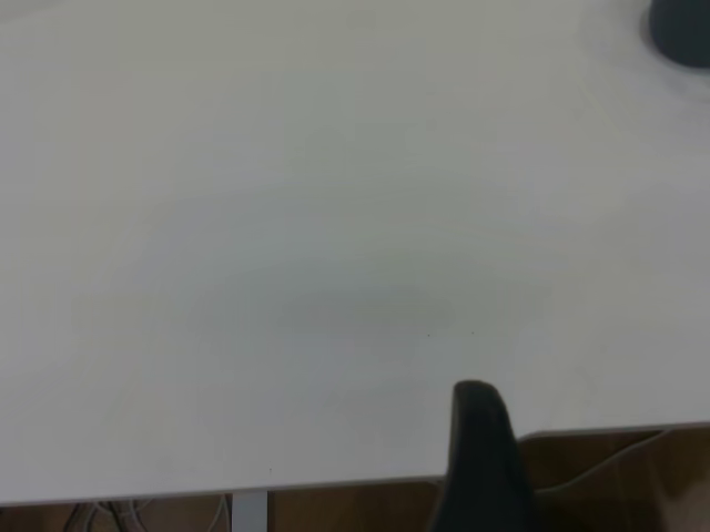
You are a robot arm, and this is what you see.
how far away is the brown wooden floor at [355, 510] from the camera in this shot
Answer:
I'd say 1.26 meters.
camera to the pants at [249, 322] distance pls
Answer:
The camera can't see the pants from here.
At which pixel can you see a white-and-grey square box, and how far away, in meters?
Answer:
I can't answer that: there isn't a white-and-grey square box in the photo.
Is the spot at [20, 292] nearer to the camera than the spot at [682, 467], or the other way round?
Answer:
The spot at [20, 292] is closer.
